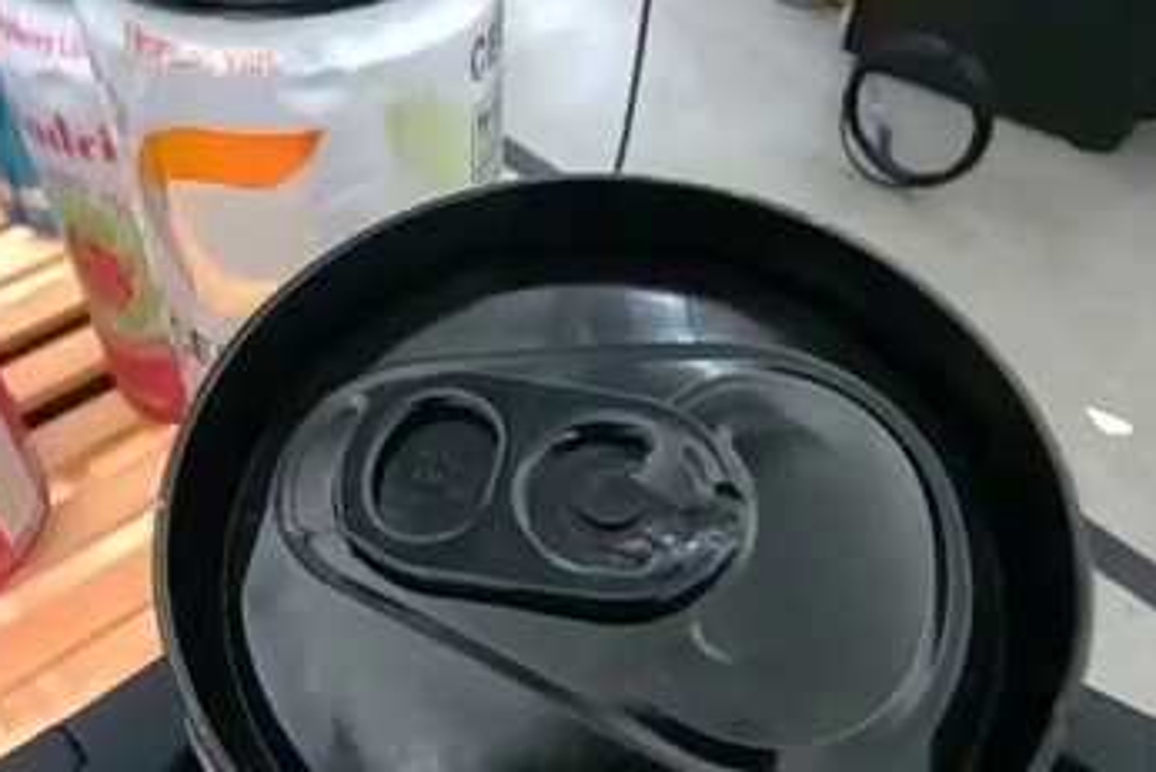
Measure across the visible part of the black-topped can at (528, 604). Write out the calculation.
True span ≈ 6.1 cm
Edge pixels: (165, 604), (1087, 604)
Apparent span = 1087 − 165 = 922 px
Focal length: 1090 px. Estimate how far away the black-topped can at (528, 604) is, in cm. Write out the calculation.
Distance = focal length × true span ÷ apparent span = 1090 × 6.1 ÷ 922 = 7.2 cm
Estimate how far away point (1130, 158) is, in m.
2.133
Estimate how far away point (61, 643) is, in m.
0.247
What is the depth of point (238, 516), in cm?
8.2
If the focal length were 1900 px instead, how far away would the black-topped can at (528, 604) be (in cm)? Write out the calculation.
Distance = focal length × true span ÷ apparent span = 1900 × 6.1 ÷ 922 = 12.6 cm
